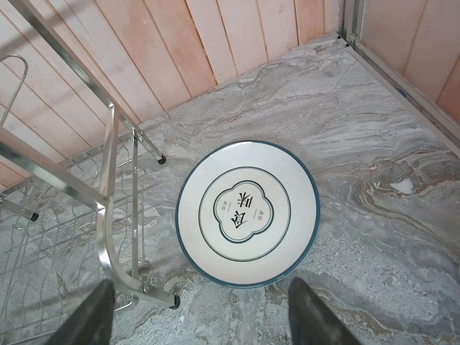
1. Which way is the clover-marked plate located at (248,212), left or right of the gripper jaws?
right
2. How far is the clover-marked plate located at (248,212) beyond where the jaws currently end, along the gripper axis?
21.8 centimetres
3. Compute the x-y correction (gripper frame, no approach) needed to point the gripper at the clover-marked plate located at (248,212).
right 7.3 centimetres and down 14.6 centimetres
